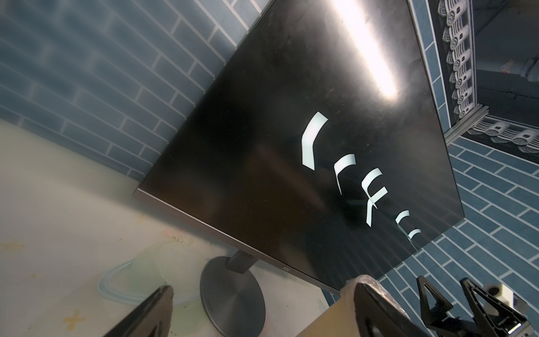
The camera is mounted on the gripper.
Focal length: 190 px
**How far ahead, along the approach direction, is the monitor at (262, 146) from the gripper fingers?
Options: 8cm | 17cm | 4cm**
17cm

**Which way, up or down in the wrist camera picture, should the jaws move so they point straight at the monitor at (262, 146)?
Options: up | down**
up

